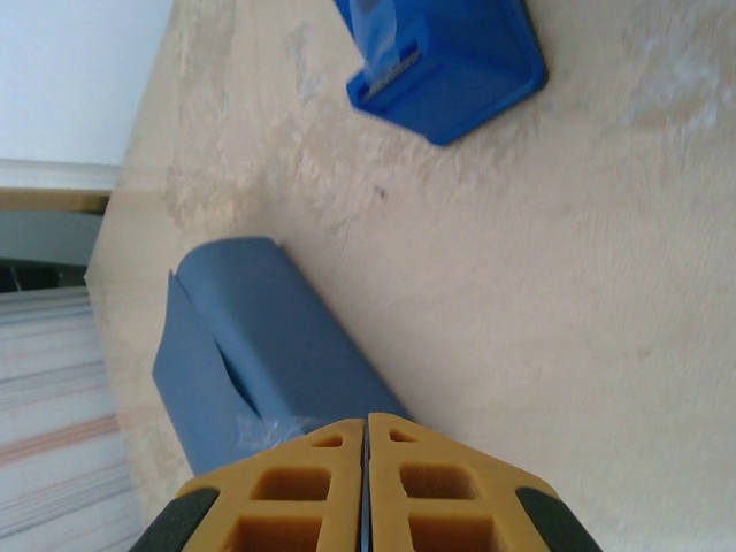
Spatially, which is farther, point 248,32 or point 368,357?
point 248,32

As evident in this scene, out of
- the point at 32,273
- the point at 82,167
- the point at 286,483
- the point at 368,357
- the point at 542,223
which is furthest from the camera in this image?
the point at 32,273

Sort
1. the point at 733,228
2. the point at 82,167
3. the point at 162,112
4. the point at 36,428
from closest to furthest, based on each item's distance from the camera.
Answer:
the point at 733,228
the point at 162,112
the point at 82,167
the point at 36,428

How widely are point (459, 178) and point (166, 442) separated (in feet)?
1.83

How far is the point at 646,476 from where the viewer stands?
17.3 centimetres

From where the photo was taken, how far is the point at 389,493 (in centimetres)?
6.3

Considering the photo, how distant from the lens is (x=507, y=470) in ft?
0.22

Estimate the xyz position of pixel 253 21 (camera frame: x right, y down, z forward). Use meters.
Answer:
(-0.086, -0.195, 0.348)

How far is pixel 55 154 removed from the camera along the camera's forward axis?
0.62m

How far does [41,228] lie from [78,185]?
2.69 m

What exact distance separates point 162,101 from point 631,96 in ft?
1.57

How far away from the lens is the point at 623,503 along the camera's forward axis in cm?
18.1

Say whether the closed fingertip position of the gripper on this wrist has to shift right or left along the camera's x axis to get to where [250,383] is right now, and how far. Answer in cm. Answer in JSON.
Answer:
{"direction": "left", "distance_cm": 6.5}

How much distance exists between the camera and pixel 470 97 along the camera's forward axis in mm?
182

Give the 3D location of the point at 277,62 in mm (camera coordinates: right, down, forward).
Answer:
(-64, -153, 328)

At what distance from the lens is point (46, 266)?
323.3 cm

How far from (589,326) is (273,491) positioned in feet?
0.51

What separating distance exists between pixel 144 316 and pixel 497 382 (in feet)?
1.78

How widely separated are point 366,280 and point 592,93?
0.16 m

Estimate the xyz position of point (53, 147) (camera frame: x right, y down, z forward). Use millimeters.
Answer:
(-422, -170, 608)

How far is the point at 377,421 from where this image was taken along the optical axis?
8.7cm

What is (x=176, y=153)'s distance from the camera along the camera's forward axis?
48.3cm

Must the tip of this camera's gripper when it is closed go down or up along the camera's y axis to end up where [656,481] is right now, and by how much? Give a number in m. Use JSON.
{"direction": "down", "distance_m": 0.045}

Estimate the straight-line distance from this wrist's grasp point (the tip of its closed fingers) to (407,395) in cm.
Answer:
17.6

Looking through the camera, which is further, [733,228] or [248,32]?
[248,32]

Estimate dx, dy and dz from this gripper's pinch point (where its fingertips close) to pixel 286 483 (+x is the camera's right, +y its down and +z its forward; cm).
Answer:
(-1.3, 0.0, -2.1)

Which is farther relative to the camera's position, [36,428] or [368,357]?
[36,428]
